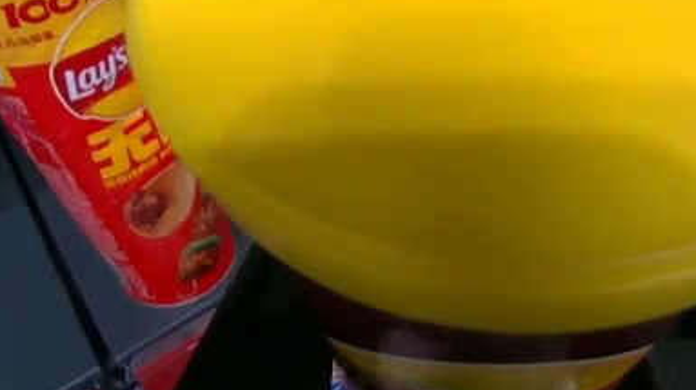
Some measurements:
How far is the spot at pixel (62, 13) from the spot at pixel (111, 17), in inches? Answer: 0.6 in or so.
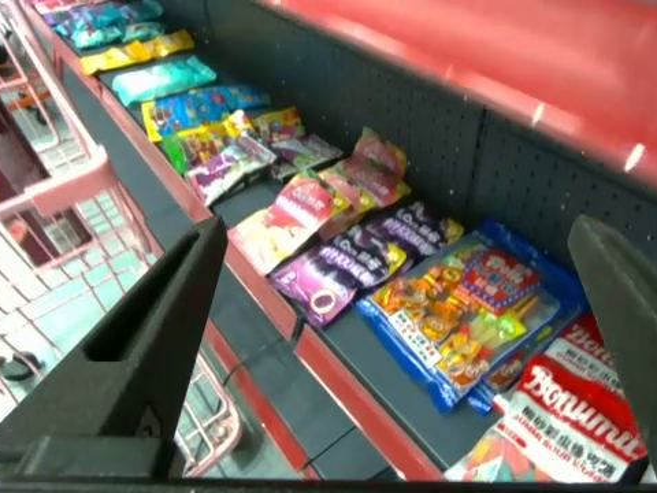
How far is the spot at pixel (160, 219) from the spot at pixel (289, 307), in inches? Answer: 32.9 in or so.
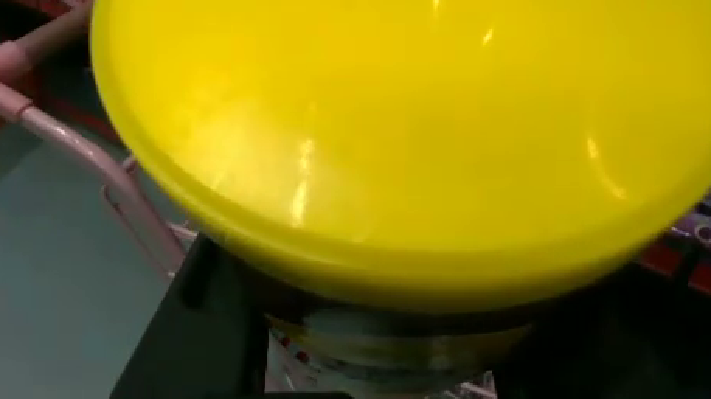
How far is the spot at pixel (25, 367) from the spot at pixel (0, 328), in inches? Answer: 6.1 in or so.
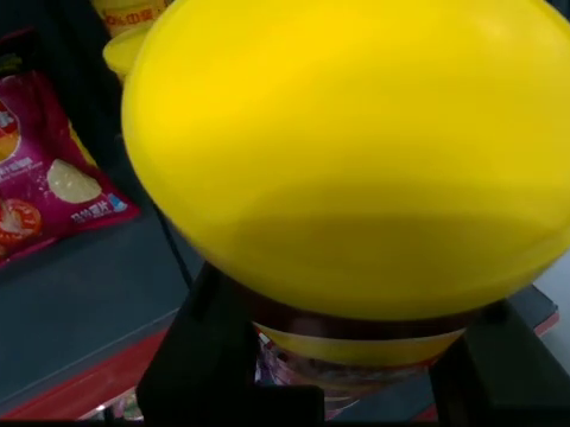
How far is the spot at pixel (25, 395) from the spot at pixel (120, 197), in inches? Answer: 7.9 in or so.
